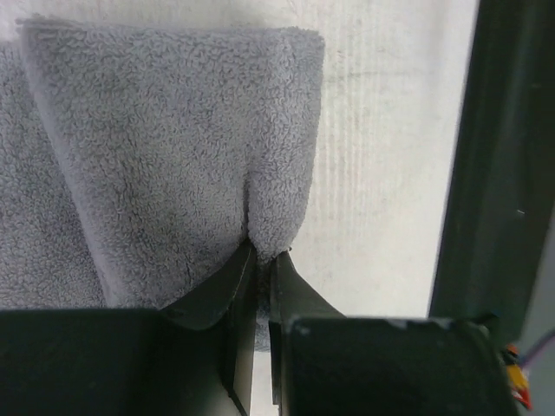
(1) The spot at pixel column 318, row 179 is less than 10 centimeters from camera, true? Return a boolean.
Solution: False
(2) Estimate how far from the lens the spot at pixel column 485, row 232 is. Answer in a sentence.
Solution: The distance between the lens and the spot at pixel column 485, row 232 is 24.5 centimeters.
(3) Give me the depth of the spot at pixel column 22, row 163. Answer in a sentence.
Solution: The estimated depth of the spot at pixel column 22, row 163 from the camera is 10.9 centimeters.
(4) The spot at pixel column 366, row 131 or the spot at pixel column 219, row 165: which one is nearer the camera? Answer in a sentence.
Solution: Between the spot at pixel column 366, row 131 and the spot at pixel column 219, row 165, the one more in the foreground is the spot at pixel column 219, row 165.
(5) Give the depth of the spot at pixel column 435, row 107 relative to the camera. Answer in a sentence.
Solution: From the lens, the spot at pixel column 435, row 107 is about 18.9 centimeters away.
